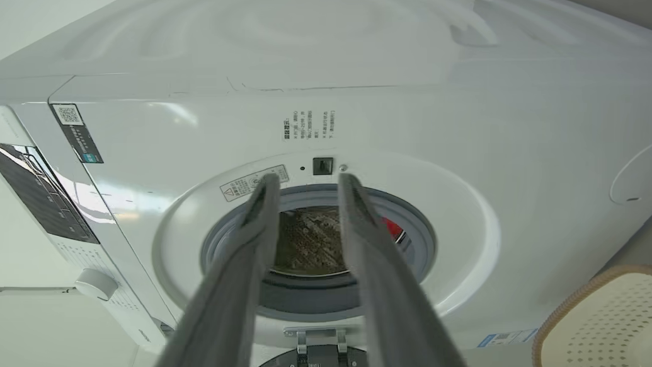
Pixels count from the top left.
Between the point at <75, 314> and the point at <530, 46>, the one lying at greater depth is the point at <75, 314>.
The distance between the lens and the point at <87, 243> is three hundred seventy-nine millimetres.
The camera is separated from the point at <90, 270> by four hundred twenty-five millimetres.
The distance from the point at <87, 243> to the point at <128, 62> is two hundred thirty-nine millimetres.
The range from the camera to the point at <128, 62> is three hundred four millimetres.
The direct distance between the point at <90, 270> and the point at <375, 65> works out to four hundred seventy-two millimetres.
